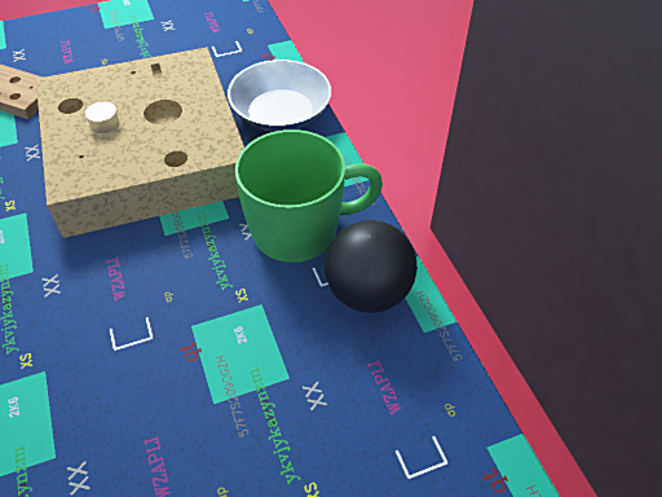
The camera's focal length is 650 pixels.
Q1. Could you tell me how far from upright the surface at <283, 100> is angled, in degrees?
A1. about 90 deg

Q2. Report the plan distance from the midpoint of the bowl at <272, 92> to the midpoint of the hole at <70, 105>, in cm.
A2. about 18.5 cm

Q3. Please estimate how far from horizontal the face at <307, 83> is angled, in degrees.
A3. about 49 deg

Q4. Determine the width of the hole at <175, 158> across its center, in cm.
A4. about 1.9 cm

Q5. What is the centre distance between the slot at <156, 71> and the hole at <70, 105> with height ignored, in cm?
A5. about 8.4 cm

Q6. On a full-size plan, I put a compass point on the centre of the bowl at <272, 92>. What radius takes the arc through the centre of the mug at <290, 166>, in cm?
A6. about 14.9 cm

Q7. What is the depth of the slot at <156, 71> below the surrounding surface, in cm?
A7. about 0.8 cm

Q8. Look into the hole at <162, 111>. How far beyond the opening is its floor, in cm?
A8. about 1.3 cm

